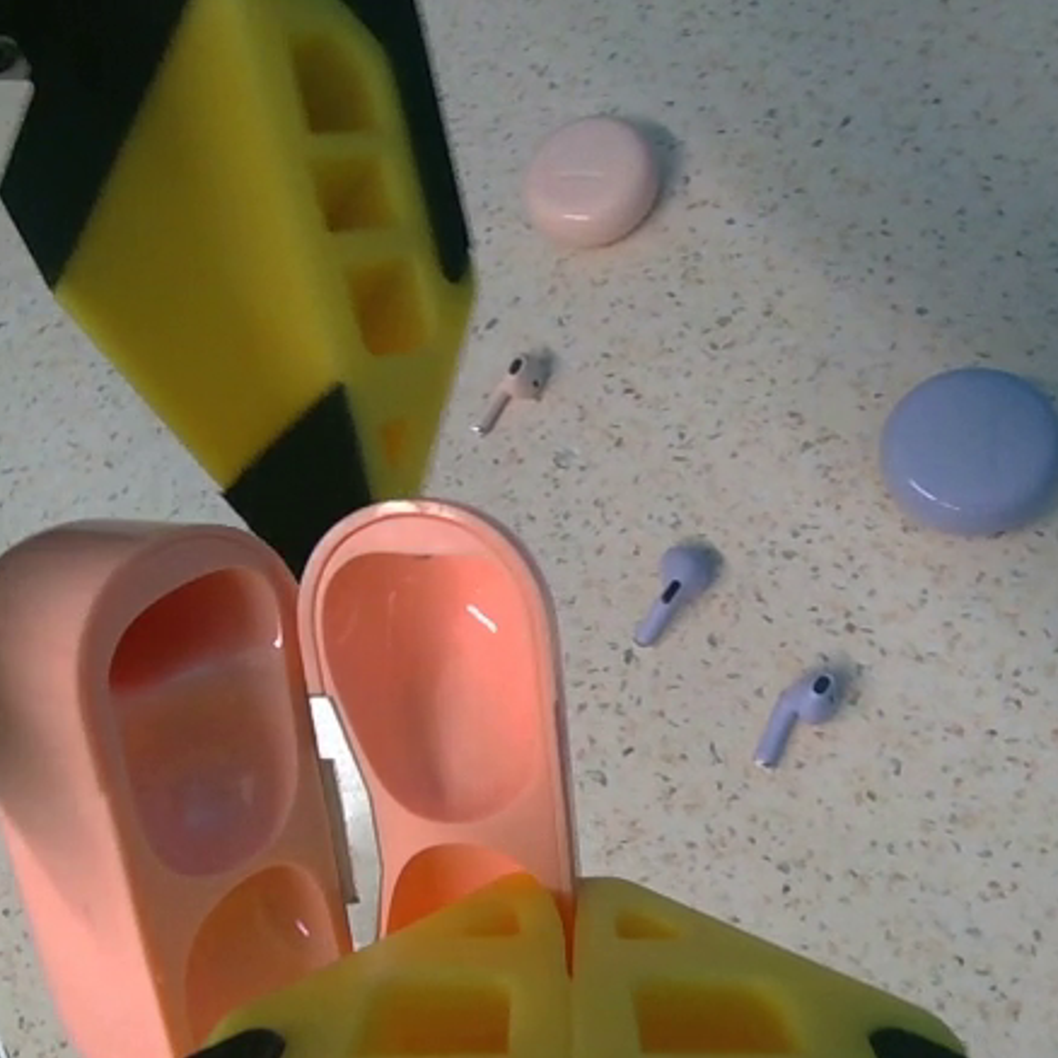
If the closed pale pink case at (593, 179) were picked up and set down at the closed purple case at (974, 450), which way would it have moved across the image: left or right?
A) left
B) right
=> B)
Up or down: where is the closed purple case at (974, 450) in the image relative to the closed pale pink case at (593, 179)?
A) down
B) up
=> A)
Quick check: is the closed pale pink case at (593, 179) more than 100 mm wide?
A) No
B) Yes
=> A)
